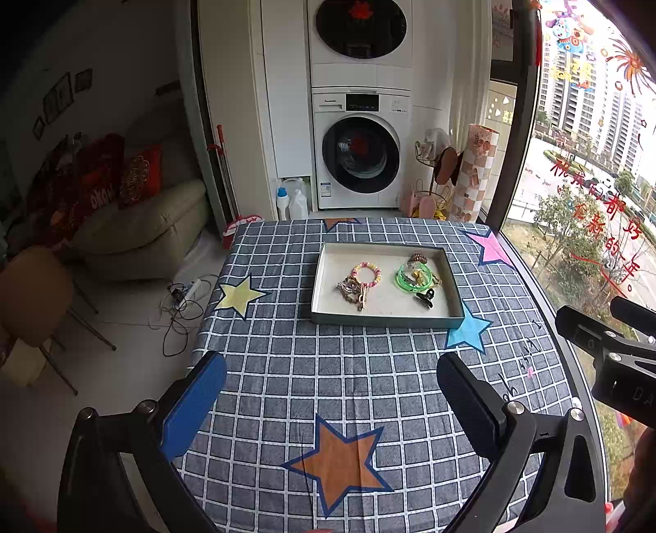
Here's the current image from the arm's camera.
* **estimated depth of the spot at (248,153) (centimetres):** 113.7
* **closer to viewer the spot at (397,458) vs the spot at (337,197):** spot at (397,458)
* **the spot at (443,87) distance to camera (centimetres):** 113.9
* **the spot at (252,151) z distance from camera (centimetres):** 113.2
* **range to the spot at (417,79) (centimetres):** 110.2
